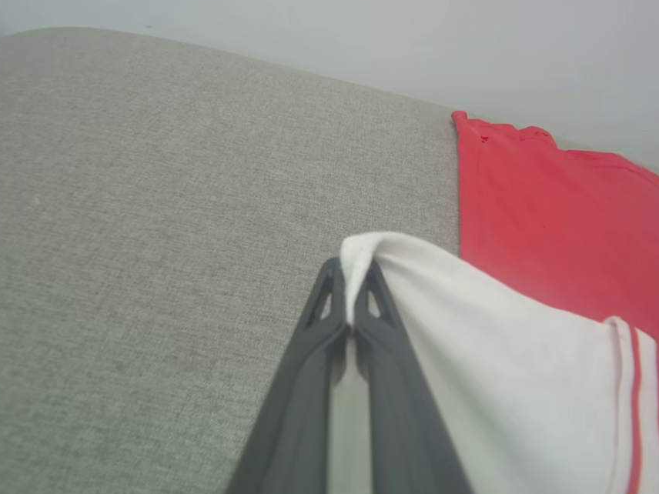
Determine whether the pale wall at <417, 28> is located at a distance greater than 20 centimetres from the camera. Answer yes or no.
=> yes
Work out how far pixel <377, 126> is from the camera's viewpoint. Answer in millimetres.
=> It's about 304 millimetres away.
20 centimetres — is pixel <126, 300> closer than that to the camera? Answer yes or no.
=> yes
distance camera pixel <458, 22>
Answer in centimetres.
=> About 46 centimetres from the camera.
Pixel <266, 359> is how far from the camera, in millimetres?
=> 163 millimetres, roughly.
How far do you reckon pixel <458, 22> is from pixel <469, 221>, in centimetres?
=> About 36 centimetres apart.
